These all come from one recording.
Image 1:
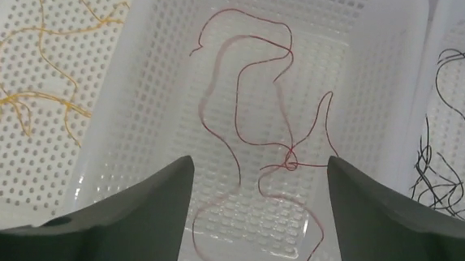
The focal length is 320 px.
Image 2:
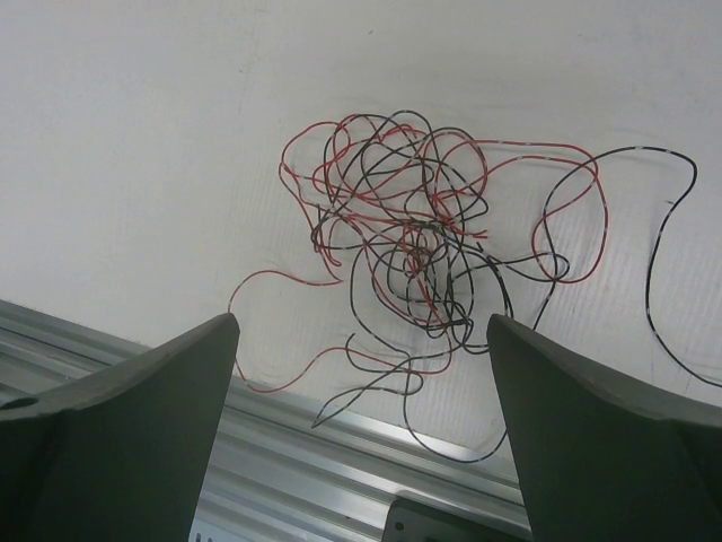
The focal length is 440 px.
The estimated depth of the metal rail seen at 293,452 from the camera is 13.1 in.
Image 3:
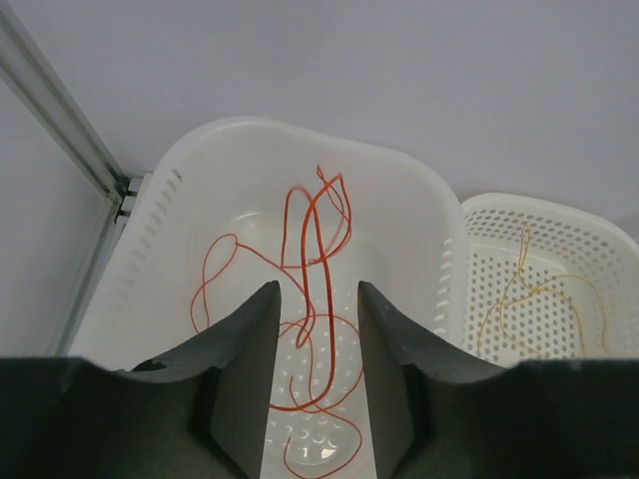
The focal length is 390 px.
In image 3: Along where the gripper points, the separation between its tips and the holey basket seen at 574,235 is 8.9 in.
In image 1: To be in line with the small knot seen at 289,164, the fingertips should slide 1.4 in to the right.
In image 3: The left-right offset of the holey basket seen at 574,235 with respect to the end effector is 12.1 in to the right.
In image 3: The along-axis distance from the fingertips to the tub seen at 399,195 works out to 8.6 in.
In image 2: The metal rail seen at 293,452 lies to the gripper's left.
